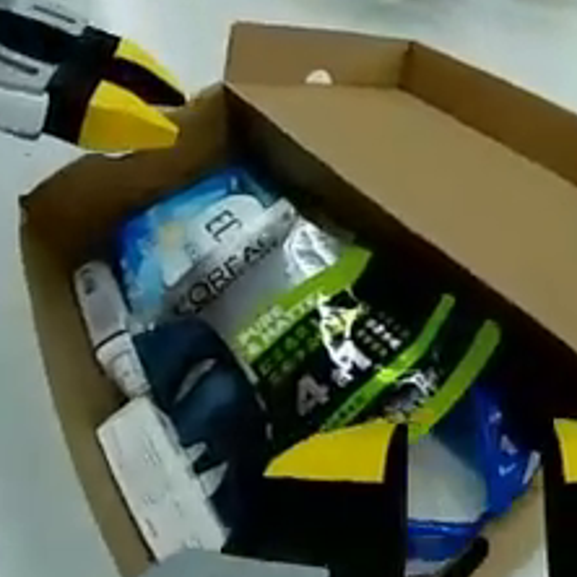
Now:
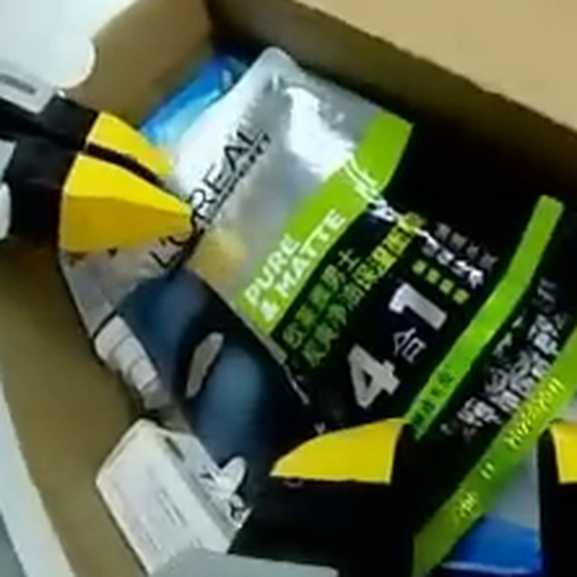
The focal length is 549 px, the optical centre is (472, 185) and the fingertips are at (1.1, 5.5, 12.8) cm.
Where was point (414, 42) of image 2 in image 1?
[374, 192]
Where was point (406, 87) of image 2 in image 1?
[365, 219]
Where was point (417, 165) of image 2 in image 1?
[364, 271]
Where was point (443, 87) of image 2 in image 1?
[387, 224]
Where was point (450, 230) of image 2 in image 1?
[385, 314]
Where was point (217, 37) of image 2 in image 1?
[233, 149]
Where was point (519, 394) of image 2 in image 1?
[406, 414]
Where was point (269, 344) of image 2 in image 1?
[247, 370]
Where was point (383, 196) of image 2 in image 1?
[347, 290]
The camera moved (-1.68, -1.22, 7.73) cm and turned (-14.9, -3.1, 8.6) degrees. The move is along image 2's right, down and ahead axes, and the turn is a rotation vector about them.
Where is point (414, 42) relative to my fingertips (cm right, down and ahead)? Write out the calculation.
Match in image 1: (374, 192)
Lens distortion: small
With the camera's turn undone = (374, 192) rotated by (14.9, 3.1, -8.6) degrees = (393, 60)
Parallax in x = 393 - 414 = -21 px
Pixels from centre = 393 - 472 = -79 px
Depth = (focal length · move right - pixels from centre · move ahead) / parallax = (549 · (-1.68) - (-79) · 7.73) / (-21) = (-922.32 - (-610.67)) / (-21) = -311.65 / (-21) = 14.8 cm
Right of the camera = (x - centre x) · depth / focal length = (414 - 472) · 14.8 / 549 = -1.6 cm
Down from the camera = (y - centre y) · depth / focal length = (42 - 185) · 14.8 / 549 = -3.9 cm
Offset = (right, down, depth) - fingertips = (-1.6, -3.9, 14.8) - (1.1, 5.5, 12.8) = (-2.7, -9.4, 2.0) cm
Between the fingers? no
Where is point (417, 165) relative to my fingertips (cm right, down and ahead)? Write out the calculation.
Match in image 1: (364, 271)
Lens distortion: too large to triangulate
Estimated depth ≈ 15.3 cm
Right of the camera = (x - centre x) · depth / focal length = (417 - 472) · 15.3 / 549 = -1.5 cm
Down from the camera = (y - centre y) · depth / focal length = (165 - 185) · 15.3 / 549 = -0.6 cm
Offset = (right, down, depth) - fingertips = (-1.5, -0.6, 15.3) - (1.1, 5.5, 12.8) = (-2.6, -6.1, 2.5) cm
Between the fingers? no
